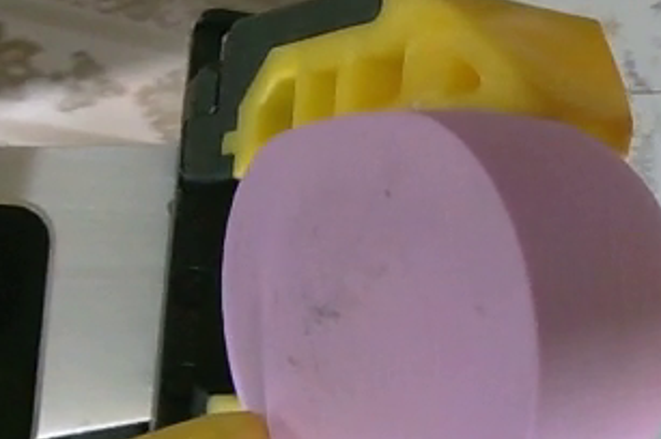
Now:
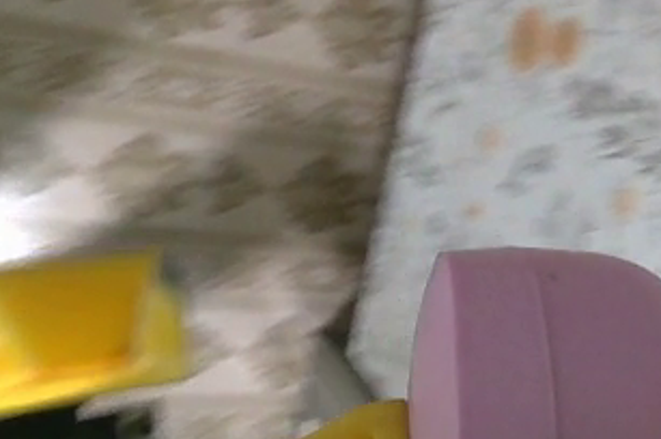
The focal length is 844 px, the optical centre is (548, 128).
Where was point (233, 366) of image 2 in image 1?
hidden
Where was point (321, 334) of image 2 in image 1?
hidden
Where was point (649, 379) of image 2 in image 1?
moved
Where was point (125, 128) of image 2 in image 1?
out of view
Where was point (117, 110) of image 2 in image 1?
out of view
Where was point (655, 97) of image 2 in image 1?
out of view
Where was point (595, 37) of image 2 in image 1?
out of view
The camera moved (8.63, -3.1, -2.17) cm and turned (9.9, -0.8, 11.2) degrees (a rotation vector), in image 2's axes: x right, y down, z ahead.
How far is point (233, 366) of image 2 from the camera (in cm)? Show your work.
Match in image 1: hidden, so can't triangulate
Depth by eye ≈ 69.4 cm
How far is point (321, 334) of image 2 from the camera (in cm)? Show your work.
Match in image 1: hidden, so can't triangulate
Depth by eye ≈ 72.9 cm
